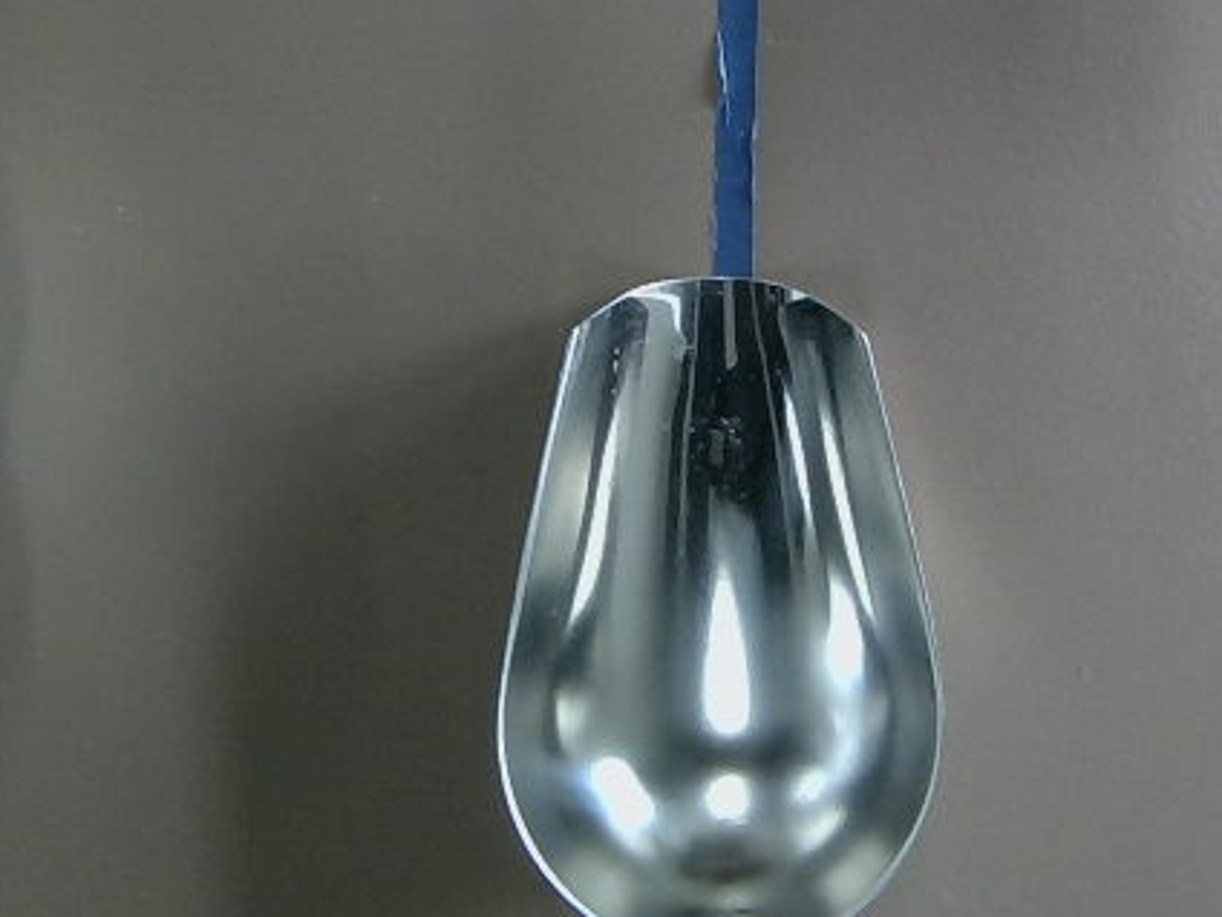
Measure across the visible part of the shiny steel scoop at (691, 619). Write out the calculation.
Real span ≈ 9.5 cm
Edges: (511, 619), (929, 619)
Span in the image = 929 - 511 = 418 px
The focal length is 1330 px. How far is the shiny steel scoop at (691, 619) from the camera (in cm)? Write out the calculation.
Depth = focal length × real span / span in the image = 1330 × 9.5 / 418 = 30.2 cm
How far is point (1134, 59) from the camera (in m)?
0.33
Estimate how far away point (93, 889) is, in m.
0.33
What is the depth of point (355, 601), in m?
0.33
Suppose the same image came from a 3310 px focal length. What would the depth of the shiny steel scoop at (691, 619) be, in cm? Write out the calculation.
Depth = focal length × real span / span in the image = 3310 × 9.5 / 418 = 75.2 cm
